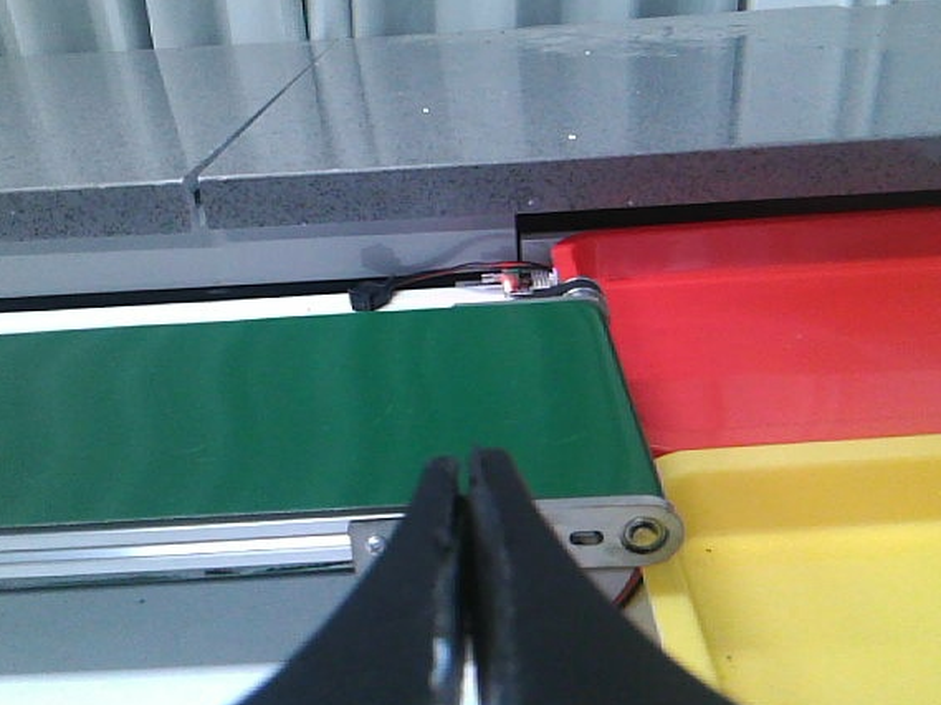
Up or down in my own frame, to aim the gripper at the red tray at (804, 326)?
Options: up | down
down
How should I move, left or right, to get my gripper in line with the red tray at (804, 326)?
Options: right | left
right
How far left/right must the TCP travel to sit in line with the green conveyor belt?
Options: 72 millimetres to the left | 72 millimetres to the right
72 millimetres to the left
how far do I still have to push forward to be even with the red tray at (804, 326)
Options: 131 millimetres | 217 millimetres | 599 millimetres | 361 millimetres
361 millimetres
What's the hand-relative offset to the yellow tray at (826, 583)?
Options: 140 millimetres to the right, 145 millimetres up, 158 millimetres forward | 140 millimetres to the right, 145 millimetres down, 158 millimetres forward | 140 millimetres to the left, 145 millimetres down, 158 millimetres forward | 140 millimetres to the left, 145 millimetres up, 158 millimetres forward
140 millimetres to the right, 145 millimetres down, 158 millimetres forward
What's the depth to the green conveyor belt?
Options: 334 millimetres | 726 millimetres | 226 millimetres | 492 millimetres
334 millimetres
